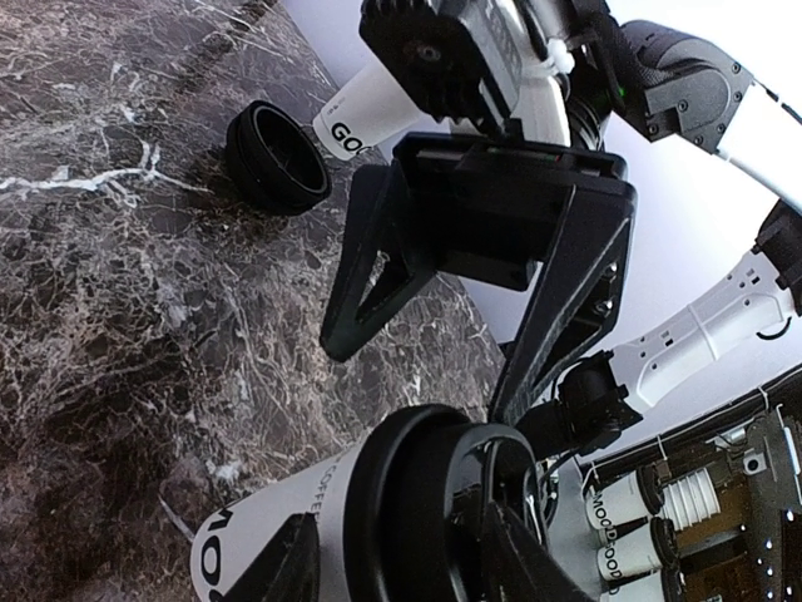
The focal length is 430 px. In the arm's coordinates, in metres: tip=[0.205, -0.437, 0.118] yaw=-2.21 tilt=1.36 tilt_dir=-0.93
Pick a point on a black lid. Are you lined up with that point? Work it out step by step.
Black lid: pixel (277, 168)
Where the gripper would land if it went straight down: (400, 530)
Error right in the picture ≈ -0.032 m
Error up in the picture ≈ 0.216 m
Picture right, in the arm's axes = (cos(yaw), sin(yaw)) = (cos(-2.21), sin(-2.21)) = (-0.597, -0.803)
Picture up, in the arm's axes = (-sin(yaw), cos(yaw)) = (0.803, -0.597)
Move = error right * picture right + error up * picture up = -0.032 * (-0.597, -0.803) + 0.216 * (0.803, -0.597) = (0.193, -0.103) m
Target = tip + move = (0.205, -0.437) + (0.193, -0.103) = (0.398, -0.540) m
Distance to move = sqrt(0.193^2 + (-0.103)^2) = 0.219 m
Lined up (within 0.02 m)? 0.219 >= 0.02, so no
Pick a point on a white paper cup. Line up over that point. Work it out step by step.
White paper cup: pixel (371, 109)
Where the gripper would land if it went straight down: (400, 530)
Error right in the picture ≈ 0.016 m (measured in the arm's xy plane; from this camera angle, the point appears left of the landing spot)
Error up in the picture ≈ 0.381 m
Picture right, in the arm's axes = (cos(yaw), sin(yaw)) = (cos(-2.21), sin(-2.21)) = (-0.597, -0.803)
Picture up, in the arm's axes = (-sin(yaw), cos(yaw)) = (0.803, -0.597)
Move = error right * picture right + error up * picture up = 0.016 * (-0.597, -0.803) + 0.381 * (0.803, -0.597) = (0.296, -0.240) m
Target = tip + move = (0.205, -0.437) + (0.296, -0.240) = (0.501, -0.677) m
Distance to move = sqrt(0.296^2 + (-0.240)^2) = 0.381 m
Lined up already (within 0.02 m)? 0.381 >= 0.02, so no
